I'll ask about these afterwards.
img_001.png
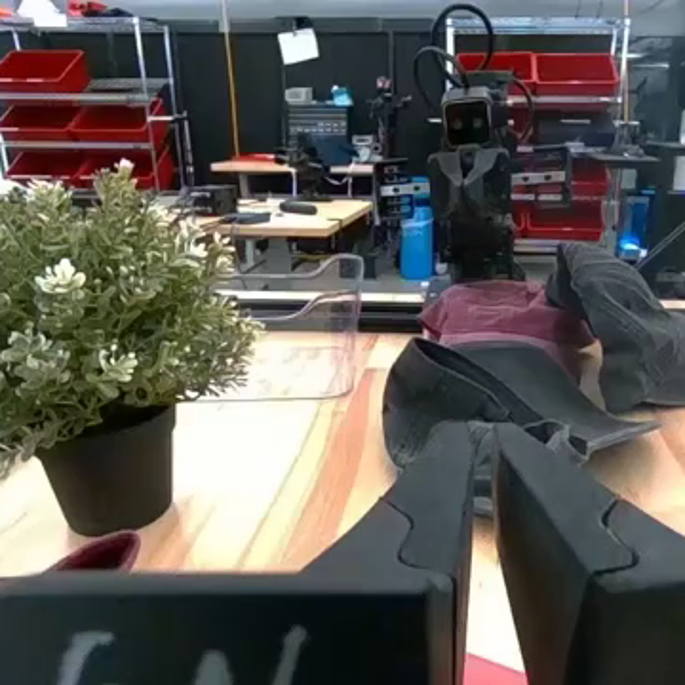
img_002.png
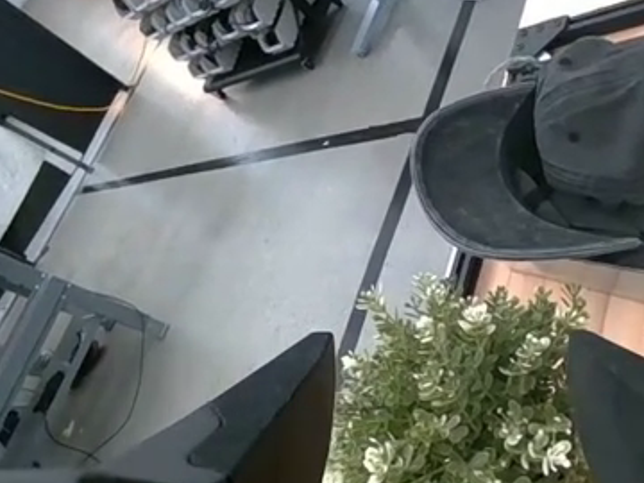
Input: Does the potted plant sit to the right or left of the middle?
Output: right
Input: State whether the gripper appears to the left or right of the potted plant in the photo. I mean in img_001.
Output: right
